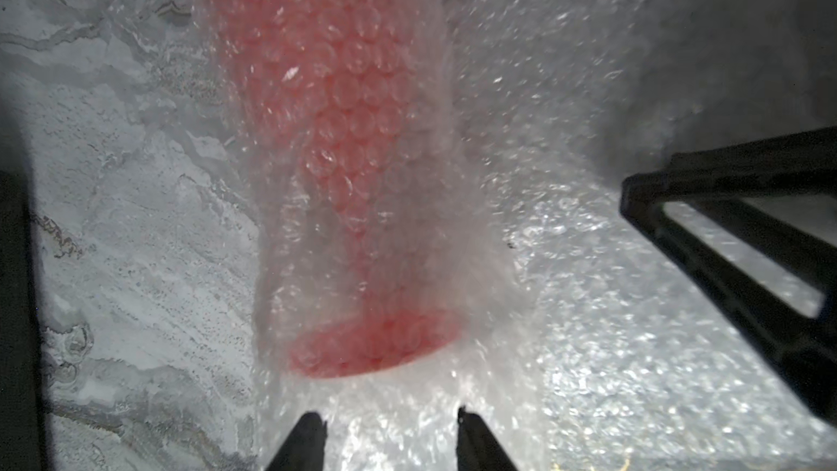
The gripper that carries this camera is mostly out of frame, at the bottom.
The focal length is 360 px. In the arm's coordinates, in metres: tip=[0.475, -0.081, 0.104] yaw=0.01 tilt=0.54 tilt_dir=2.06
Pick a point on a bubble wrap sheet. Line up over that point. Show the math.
Bubble wrap sheet: at (640, 347)
Spot straight below the gripper: (441, 342)
Offset right in the picture ~ 0.086 m
Offset up in the picture ~ 0.005 m
Picture right, in the arm's axes = (cos(yaw), sin(yaw)) = (cos(0.01), sin(0.01)) = (1.000, 0.010)
Picture up, in the arm's axes = (-sin(yaw), cos(yaw)) = (-0.010, 1.000)
Move = offset right * picture right + offset up * picture up = 0.086 * (1.000, 0.010) + 0.005 * (-0.010, 1.000) = (0.086, 0.006) m
New position = tip + move = (0.475, -0.081) + (0.086, 0.006) = (0.561, -0.075) m
Distance to move = sqrt(0.086**2 + 0.006**2) = 0.086 m
Lined up already (within 0.02 m)? 0.086 >= 0.02, so no
